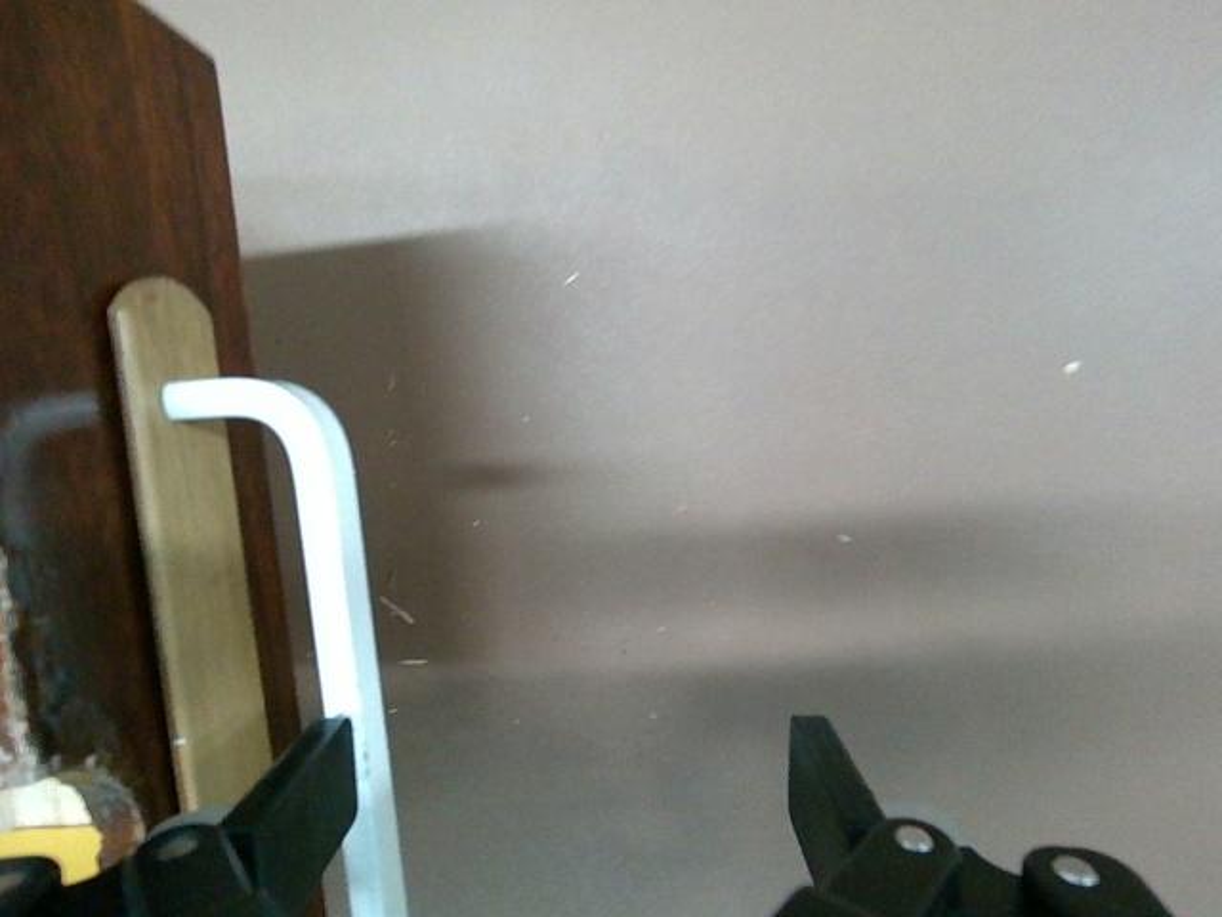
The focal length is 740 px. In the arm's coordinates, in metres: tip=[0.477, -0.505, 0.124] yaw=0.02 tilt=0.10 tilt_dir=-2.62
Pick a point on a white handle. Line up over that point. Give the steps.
White handle: at (308, 428)
Spot straight below the gripper: (620, 579)
Offset right in the picture ~ -0.050 m
Offset up in the picture ~ 0.073 m
Picture right, in the arm's axes = (cos(yaw), sin(yaw)) = (cos(0.02), sin(0.02)) = (1.000, 0.020)
Picture up, in the arm's axes = (-sin(yaw), cos(yaw)) = (-0.020, 1.000)
Move = offset right * picture right + offset up * picture up = -0.050 * (1.000, 0.020) + 0.073 * (-0.020, 1.000) = (-0.051, 0.072) m
Target = tip + move = (0.477, -0.505) + (-0.051, 0.072) = (0.426, -0.433) m
Length of the move = sqrt((-0.051)**2 + 0.072**2) = 0.088 m
Lined up before moving (within 0.02 m)? 0.088 >= 0.02, so no
